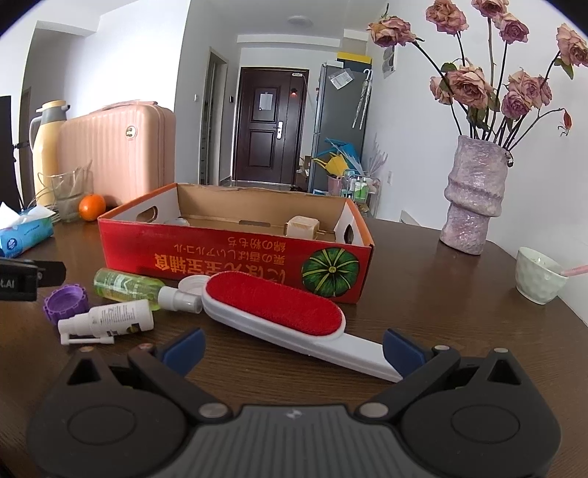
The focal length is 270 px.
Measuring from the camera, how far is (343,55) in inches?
96.66

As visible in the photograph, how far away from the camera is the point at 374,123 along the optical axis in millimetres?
2286

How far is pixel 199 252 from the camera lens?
11.04 inches

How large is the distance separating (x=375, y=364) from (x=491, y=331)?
0.640 ft

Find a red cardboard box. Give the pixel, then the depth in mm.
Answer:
(235, 261), 283 mm

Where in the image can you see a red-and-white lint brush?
(279,312)

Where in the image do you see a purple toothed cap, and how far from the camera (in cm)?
(66, 297), 22.1 cm

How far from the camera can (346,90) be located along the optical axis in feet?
8.228

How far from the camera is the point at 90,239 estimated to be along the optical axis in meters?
0.383

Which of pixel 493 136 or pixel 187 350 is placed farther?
pixel 493 136

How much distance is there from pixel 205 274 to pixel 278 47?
493.7cm

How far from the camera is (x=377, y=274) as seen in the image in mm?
375

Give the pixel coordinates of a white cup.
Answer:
[538, 273]

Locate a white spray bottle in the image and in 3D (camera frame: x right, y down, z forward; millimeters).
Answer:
[110,318], at (-159, 45, 194)

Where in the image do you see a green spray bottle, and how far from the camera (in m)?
[125,288], 0.228 m

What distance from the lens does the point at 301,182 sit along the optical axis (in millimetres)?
4091

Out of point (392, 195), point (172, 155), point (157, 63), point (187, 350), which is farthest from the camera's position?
point (157, 63)

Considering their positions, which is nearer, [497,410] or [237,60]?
[497,410]

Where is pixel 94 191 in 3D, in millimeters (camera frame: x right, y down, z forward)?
(-467, -173, 496)

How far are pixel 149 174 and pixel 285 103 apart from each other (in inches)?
173.15

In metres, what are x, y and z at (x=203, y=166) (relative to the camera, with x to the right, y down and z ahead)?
(-1.273, -1.394, 3.509)

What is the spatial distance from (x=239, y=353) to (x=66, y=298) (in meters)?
0.207

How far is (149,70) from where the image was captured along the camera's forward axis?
2013mm
